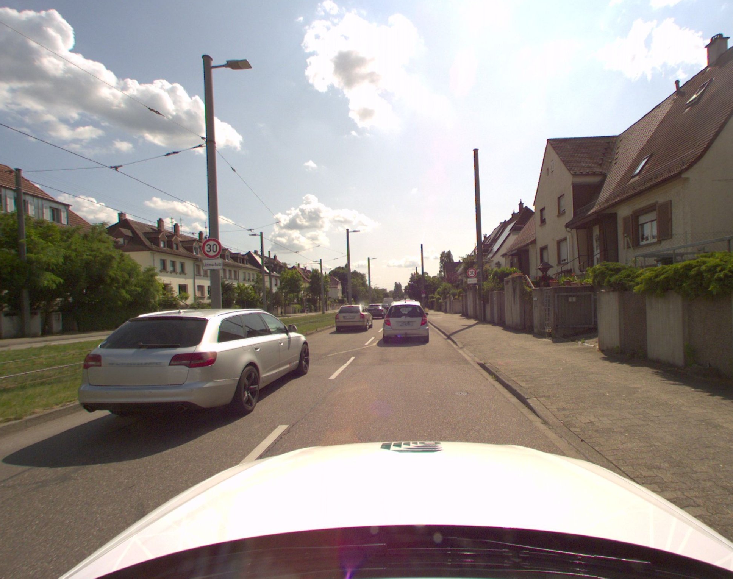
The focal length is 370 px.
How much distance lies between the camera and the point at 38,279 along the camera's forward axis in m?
26.2

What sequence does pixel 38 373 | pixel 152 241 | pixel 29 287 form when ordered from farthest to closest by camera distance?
pixel 152 241
pixel 29 287
pixel 38 373

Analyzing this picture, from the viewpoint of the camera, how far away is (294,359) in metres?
7.51

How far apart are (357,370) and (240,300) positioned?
184 feet

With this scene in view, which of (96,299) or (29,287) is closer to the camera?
(29,287)

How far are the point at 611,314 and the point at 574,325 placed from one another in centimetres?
358

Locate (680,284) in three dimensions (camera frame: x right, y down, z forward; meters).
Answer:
(5.45, -0.08, 5.80)

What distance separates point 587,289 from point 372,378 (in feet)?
28.7

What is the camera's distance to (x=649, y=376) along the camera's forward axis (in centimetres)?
565

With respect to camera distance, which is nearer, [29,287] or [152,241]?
[29,287]

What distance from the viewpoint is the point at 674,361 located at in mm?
6147

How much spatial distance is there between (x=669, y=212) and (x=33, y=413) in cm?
1697

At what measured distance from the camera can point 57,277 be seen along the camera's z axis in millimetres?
27982

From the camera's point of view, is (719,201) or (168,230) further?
(168,230)

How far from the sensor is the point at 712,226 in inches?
427

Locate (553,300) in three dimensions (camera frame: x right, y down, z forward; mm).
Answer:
(6413, 375, 11879)

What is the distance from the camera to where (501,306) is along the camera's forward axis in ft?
64.2

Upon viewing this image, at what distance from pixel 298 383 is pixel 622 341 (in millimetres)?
7313

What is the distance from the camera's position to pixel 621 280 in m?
7.86

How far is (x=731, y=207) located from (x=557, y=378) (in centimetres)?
1054

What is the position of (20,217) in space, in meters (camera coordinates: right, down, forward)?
(-21.94, -4.52, 26.43)

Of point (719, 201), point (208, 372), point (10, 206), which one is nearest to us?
point (208, 372)

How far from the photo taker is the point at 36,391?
694 centimetres
